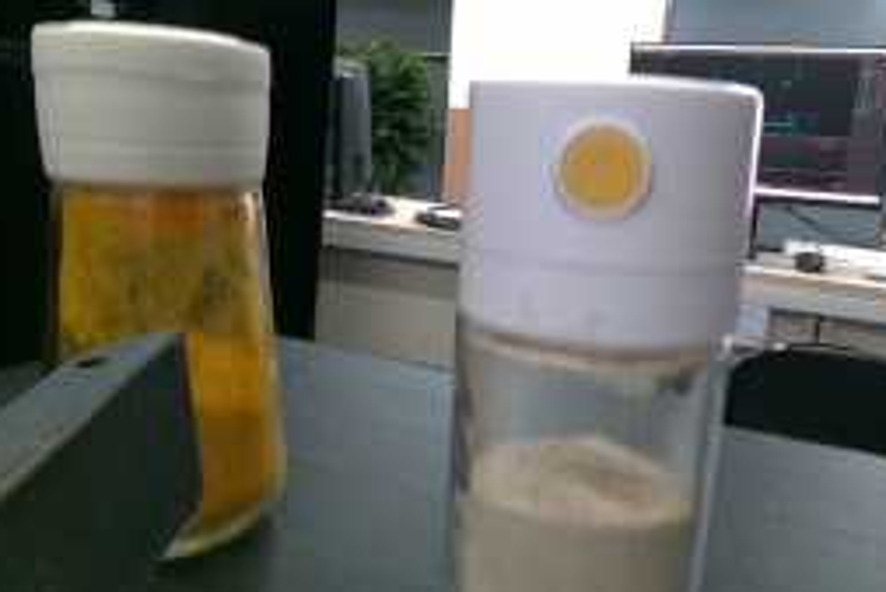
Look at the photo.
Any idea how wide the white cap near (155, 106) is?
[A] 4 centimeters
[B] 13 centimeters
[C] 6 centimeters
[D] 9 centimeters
A
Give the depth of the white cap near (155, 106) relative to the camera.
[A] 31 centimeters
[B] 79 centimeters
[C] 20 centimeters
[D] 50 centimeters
C
